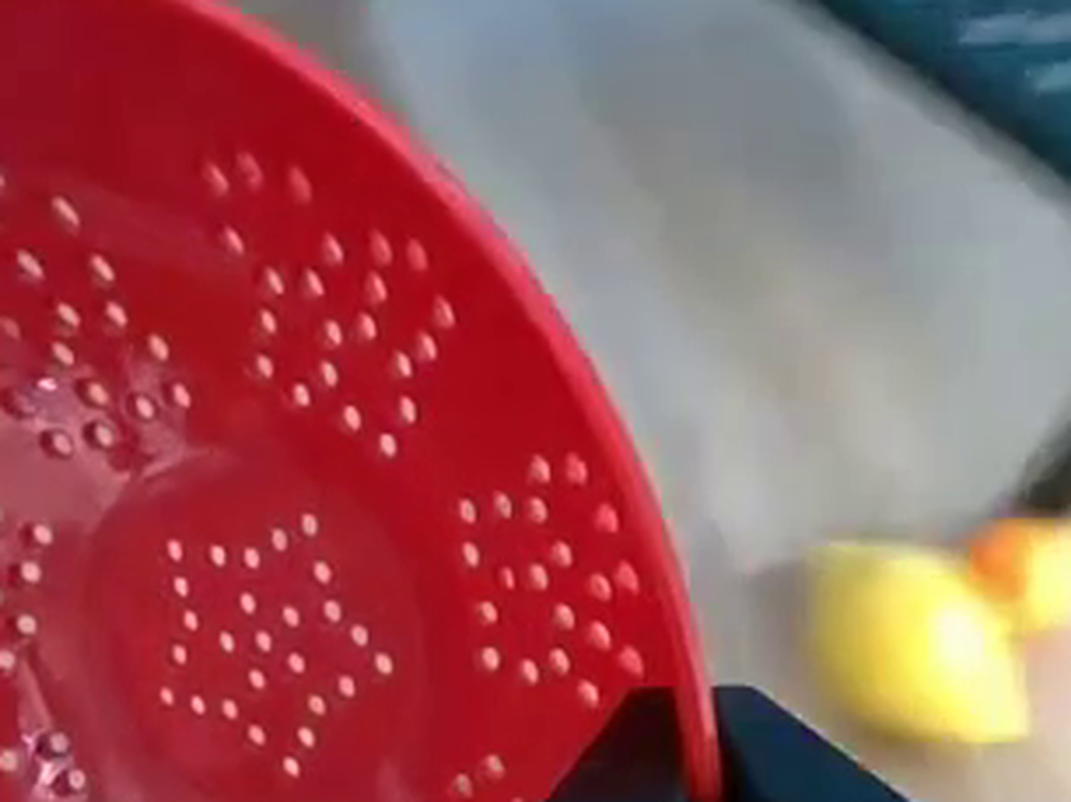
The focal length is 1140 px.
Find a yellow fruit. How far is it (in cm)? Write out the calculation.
Position in the image: (915, 653)
Edges: (813, 644), (1013, 644)
Size in pixels = 1013 - 813 = 200 px
Actual size ≈ 4.9 cm
Depth = focal length * actual size / size in pixels = 1140 * 4.9 / 200 = 27.9 cm
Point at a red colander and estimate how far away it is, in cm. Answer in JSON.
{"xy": [68, 614], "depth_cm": 14.8}
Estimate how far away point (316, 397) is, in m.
0.13
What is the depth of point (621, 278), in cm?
35.7
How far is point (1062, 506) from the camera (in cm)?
28.9
